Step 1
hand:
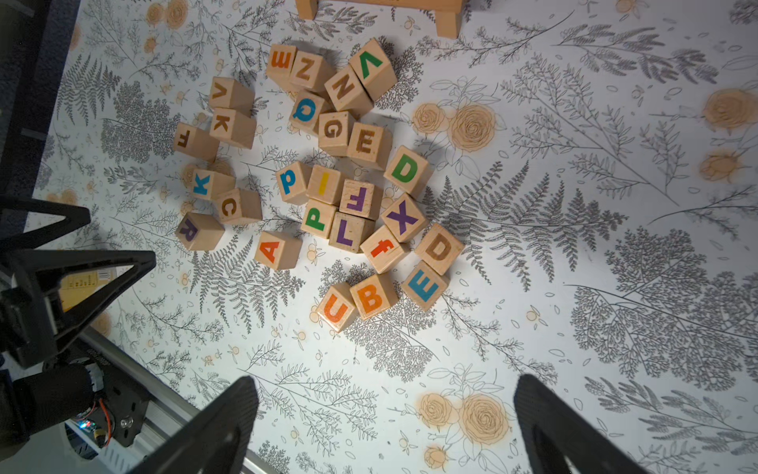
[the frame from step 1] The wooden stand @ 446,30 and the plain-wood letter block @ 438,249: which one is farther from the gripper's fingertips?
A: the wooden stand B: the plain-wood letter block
A: the wooden stand
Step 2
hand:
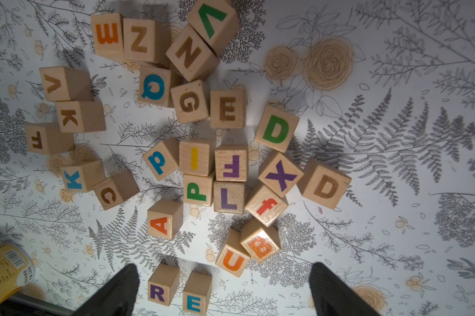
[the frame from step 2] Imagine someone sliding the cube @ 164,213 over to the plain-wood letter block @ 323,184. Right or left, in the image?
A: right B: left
A: right
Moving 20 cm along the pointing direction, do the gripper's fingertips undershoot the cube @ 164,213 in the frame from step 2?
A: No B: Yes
A: No
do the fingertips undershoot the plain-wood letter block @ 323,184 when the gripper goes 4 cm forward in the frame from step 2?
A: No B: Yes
B: Yes
